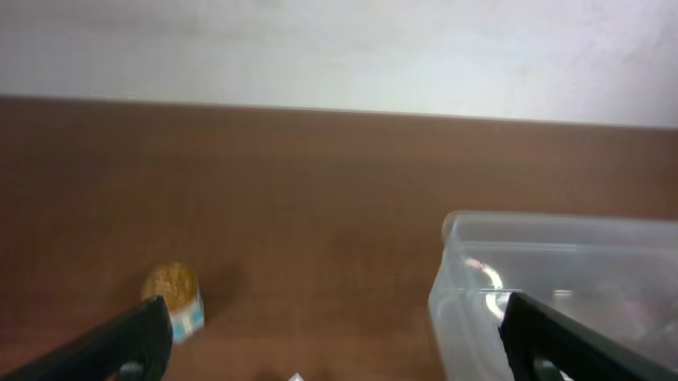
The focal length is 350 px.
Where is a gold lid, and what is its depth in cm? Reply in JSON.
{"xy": [171, 284], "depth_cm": 25.9}
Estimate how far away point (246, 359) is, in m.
0.274
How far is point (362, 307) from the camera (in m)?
0.322
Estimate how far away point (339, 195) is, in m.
0.444
